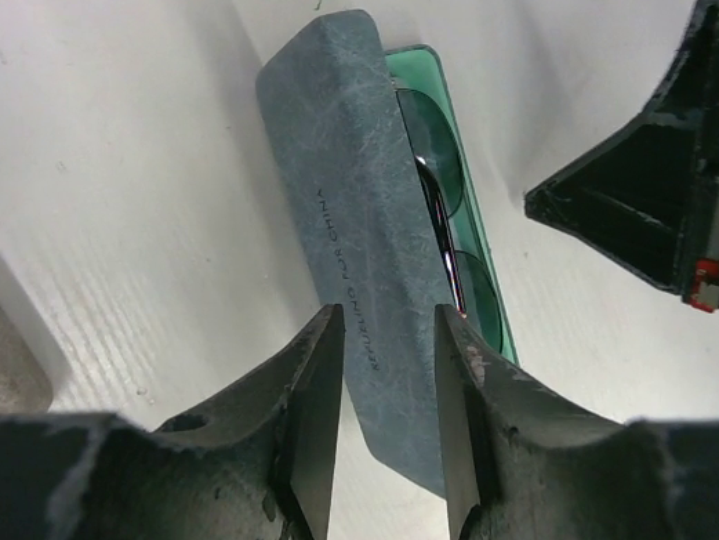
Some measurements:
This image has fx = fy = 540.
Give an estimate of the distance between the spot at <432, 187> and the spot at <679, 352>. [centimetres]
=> I'd say 20.0 centimetres.
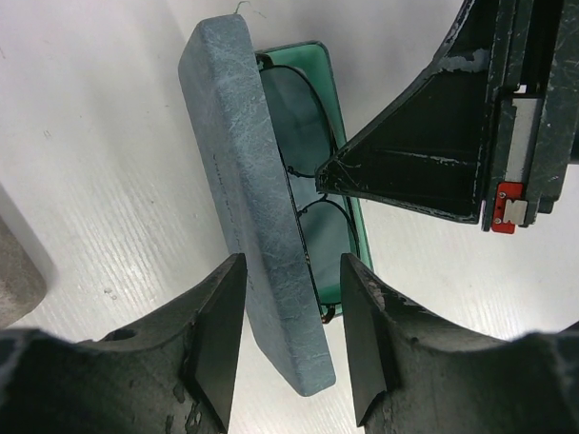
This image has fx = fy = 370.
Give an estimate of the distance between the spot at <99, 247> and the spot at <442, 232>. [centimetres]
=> I'd say 21.7 centimetres.
